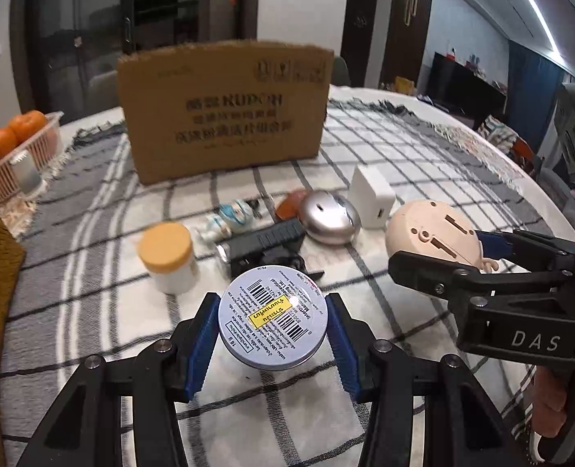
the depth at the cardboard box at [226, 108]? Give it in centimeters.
22.8
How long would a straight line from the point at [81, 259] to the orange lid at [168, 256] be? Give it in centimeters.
12.1
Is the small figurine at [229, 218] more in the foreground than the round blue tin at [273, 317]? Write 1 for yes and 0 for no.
0
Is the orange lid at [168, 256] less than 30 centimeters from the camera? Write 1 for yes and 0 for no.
1
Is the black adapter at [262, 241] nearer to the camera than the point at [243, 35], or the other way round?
black adapter at [262, 241]
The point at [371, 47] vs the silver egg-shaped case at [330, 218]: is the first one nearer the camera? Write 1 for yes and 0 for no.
0
